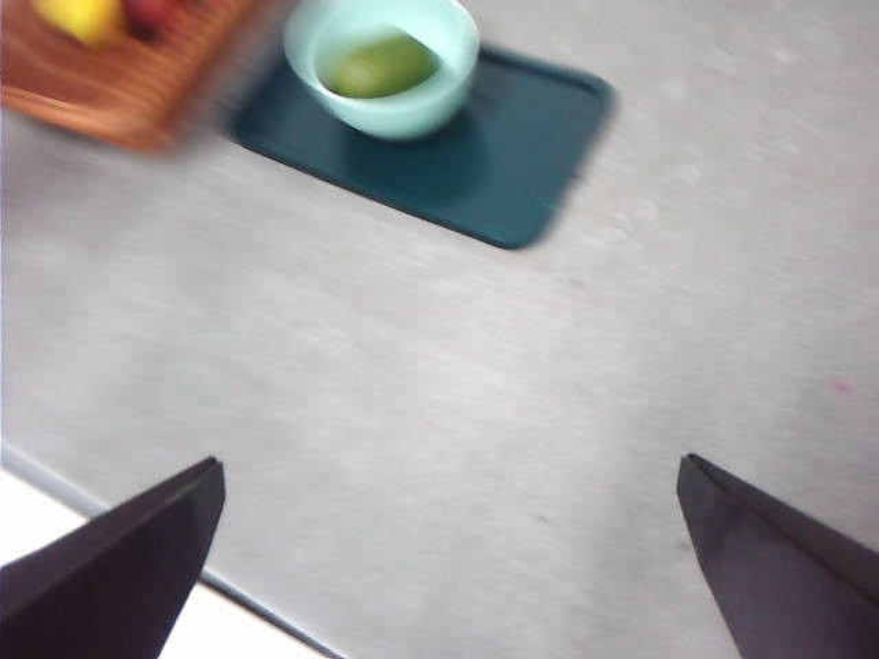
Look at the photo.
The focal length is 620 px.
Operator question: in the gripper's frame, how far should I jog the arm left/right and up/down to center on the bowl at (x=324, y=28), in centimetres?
left by 9.0 cm, up by 11.1 cm
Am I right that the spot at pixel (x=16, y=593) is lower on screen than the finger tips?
yes
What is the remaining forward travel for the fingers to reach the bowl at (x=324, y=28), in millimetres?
388 mm
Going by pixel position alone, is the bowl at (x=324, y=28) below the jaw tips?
no
